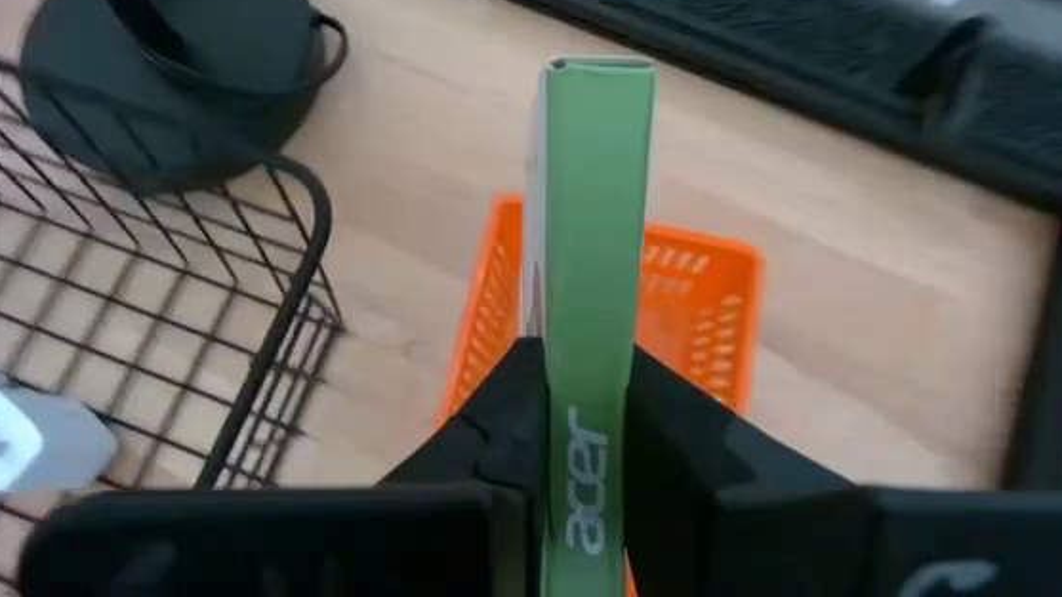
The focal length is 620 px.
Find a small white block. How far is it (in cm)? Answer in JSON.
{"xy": [35, 445], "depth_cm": 24.0}
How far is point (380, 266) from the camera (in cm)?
31.2
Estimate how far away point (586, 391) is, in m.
0.081
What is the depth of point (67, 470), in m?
0.259
